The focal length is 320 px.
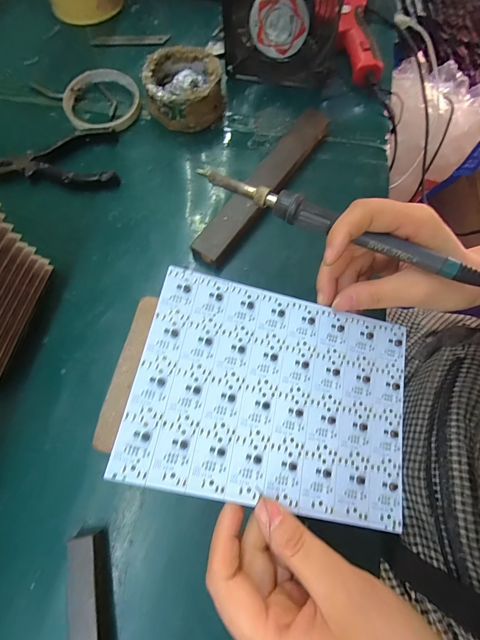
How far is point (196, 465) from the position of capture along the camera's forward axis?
0.575 ft

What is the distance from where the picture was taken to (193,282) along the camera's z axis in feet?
0.682

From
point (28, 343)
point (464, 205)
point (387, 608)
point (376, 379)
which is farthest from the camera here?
point (464, 205)

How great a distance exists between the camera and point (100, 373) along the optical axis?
0.896 feet

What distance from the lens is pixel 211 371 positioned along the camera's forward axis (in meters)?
0.194

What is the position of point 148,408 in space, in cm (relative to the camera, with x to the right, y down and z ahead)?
(-5.2, 5.0, 18.1)

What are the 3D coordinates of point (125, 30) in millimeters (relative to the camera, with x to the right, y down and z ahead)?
(-152, -384, 425)

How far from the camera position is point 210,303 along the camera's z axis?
0.206 meters

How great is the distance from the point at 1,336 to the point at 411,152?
2.396ft

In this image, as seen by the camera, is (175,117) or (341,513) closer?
(341,513)

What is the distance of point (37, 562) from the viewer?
23.0cm

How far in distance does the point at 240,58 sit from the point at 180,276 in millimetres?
318

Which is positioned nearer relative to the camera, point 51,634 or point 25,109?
point 51,634

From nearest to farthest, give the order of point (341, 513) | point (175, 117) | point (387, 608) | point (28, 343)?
1. point (387, 608)
2. point (341, 513)
3. point (28, 343)
4. point (175, 117)

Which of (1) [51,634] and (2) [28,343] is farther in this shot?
(2) [28,343]

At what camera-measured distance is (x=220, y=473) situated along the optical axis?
6.94 inches

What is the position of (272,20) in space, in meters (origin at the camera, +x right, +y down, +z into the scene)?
(0.033, -0.302, 0.323)

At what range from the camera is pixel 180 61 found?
35.6 centimetres

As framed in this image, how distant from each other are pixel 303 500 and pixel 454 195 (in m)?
1.100

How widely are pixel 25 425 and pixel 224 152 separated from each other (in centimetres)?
32.3

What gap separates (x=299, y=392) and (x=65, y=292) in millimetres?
232

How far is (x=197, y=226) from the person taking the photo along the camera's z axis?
0.323m

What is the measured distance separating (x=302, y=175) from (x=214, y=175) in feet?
0.507
